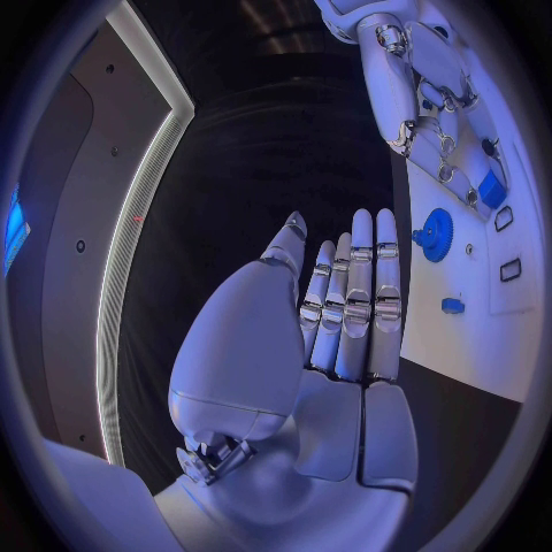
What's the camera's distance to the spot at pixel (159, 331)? 70.1 cm.
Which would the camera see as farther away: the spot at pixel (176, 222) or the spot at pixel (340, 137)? The spot at pixel (176, 222).
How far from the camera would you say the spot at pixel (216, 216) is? 73.6 cm.
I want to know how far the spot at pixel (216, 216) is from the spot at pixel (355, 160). 70.3 cm.
